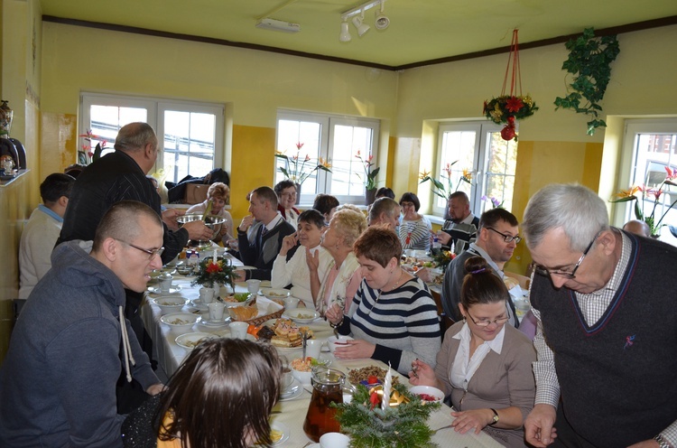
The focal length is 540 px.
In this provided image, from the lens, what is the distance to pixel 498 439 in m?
2.12

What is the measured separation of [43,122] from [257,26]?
2607 mm

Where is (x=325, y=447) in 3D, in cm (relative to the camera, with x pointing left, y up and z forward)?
(4, -64, 155)

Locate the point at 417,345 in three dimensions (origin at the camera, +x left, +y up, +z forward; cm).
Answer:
(-36, -56, 249)

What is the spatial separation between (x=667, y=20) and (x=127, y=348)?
16.0ft

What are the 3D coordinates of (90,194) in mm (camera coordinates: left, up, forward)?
(1350, 160, 2957)

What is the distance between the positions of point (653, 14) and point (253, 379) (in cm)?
481

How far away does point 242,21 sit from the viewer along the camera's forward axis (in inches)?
221

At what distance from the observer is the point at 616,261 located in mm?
1647

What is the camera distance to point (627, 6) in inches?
169

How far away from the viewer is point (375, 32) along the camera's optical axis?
227 inches

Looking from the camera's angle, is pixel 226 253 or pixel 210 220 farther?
pixel 226 253

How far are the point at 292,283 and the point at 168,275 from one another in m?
0.96

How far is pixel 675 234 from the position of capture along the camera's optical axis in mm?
4496

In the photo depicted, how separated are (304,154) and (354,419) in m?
6.36

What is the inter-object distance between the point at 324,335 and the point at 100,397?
1410 millimetres

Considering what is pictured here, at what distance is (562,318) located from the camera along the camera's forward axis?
1.82m

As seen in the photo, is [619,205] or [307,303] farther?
[619,205]

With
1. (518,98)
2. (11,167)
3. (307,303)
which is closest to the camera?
(11,167)

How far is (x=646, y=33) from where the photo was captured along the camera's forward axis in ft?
15.6

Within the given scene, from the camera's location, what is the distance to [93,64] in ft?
20.0

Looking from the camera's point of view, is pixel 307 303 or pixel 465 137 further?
pixel 465 137

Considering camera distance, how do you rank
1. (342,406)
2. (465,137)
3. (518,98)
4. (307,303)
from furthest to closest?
1. (465,137)
2. (518,98)
3. (307,303)
4. (342,406)
